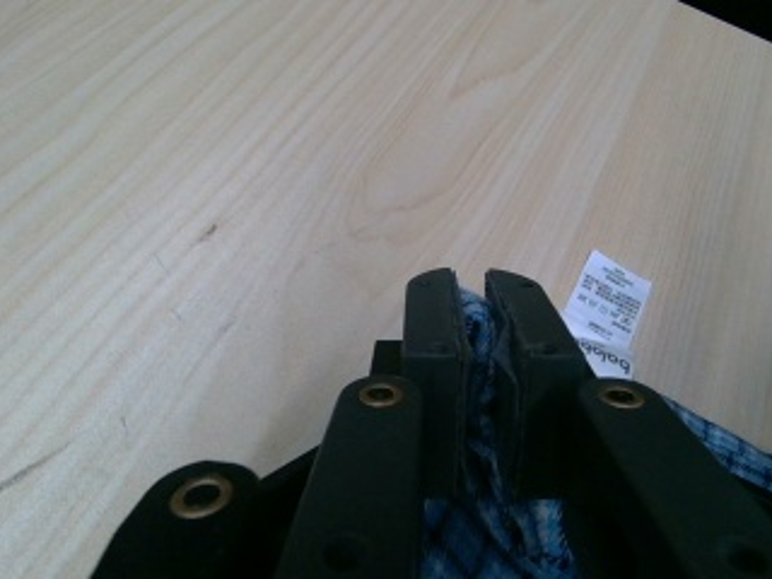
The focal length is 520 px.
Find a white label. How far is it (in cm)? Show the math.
Position in the image: (611, 293)
Edge pixels: (577, 287), (637, 314)
Size in the image = sqrt((637 - 577)**2 + (314 - 287)**2) = 66 px
Real size ~ 2.3 cm
Depth = focal length * real size / size in the image = 520 * 2.3 / 66 = 18.1 cm
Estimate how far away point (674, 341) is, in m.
0.182
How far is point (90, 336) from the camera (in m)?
0.153
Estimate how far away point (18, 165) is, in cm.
17.7
